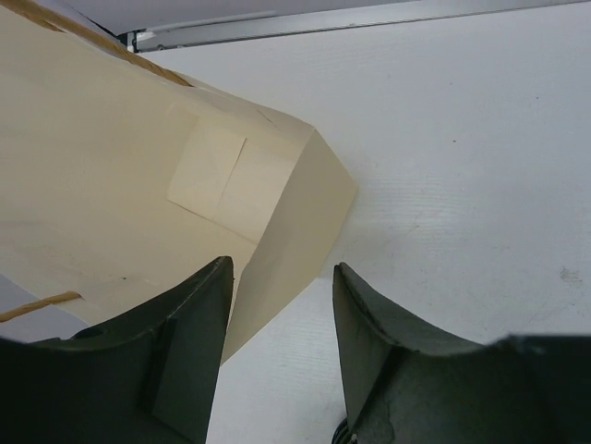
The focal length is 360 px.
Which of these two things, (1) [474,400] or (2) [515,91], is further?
(2) [515,91]

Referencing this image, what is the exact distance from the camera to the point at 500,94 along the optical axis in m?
0.37

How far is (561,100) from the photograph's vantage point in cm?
35.5

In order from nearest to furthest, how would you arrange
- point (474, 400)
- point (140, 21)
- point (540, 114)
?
point (474, 400), point (540, 114), point (140, 21)

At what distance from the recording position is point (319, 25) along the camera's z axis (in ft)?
1.38

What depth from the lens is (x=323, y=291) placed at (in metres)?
0.41

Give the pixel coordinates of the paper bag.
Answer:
[138,185]

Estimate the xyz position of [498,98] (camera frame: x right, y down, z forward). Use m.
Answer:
(0.210, -0.130, 0.368)

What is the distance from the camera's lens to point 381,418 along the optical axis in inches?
2.76

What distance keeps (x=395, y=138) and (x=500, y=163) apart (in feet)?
0.35

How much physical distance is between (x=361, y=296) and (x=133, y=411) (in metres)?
0.06

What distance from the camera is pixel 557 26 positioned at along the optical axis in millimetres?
355

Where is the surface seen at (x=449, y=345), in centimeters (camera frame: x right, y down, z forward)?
(2.9, 2.2, 6.7)

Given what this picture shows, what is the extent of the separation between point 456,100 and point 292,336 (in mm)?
315

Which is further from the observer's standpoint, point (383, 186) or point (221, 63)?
point (221, 63)

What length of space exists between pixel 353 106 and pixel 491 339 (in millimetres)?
288

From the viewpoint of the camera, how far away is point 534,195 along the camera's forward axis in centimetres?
36.1

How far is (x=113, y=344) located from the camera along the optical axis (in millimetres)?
61
